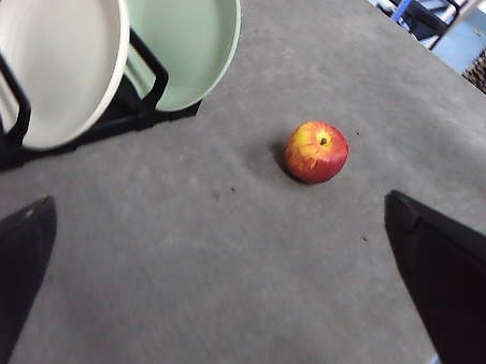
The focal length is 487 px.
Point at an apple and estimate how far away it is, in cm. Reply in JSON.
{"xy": [317, 151], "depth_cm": 56.6}
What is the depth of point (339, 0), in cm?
102.3
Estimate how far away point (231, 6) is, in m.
0.53
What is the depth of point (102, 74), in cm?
46.3
